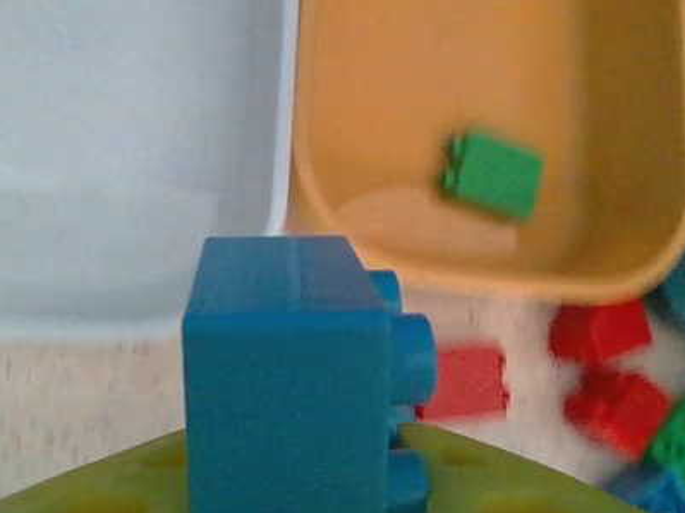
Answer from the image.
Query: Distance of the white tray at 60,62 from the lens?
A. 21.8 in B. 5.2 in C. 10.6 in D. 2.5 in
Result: C
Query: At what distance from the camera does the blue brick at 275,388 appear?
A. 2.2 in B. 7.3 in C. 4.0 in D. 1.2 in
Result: A
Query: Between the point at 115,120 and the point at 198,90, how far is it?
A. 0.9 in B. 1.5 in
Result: B
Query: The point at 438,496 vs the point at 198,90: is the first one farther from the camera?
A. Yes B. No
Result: B
